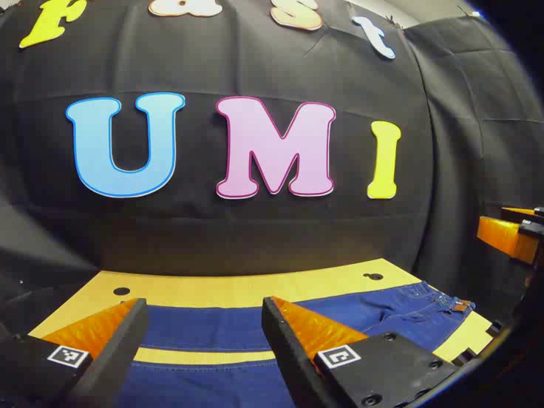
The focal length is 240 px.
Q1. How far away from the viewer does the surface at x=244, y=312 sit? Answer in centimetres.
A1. about 56.3 cm

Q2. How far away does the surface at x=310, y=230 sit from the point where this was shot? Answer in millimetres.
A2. about 807 mm

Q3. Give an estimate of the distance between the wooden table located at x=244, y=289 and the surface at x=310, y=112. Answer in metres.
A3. about 0.659 m

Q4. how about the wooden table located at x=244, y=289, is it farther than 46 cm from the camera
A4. yes

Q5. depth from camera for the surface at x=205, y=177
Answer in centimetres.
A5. about 65.9 cm

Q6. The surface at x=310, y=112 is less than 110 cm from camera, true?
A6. yes

